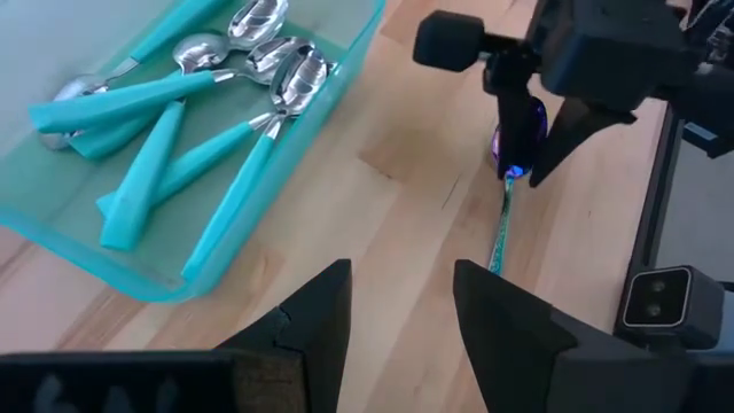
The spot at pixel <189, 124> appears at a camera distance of 0.27 m.
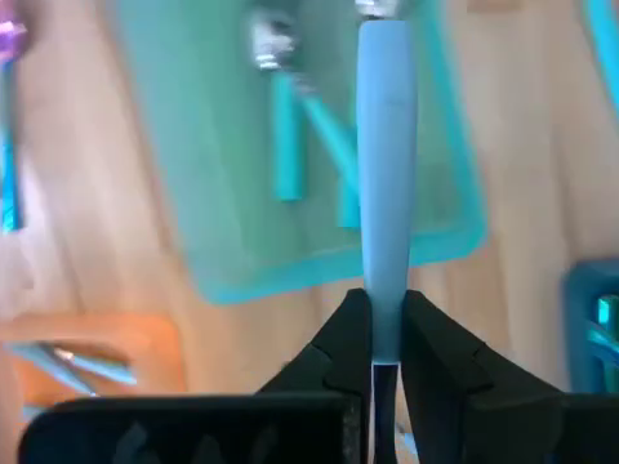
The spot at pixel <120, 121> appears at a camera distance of 0.34 m.
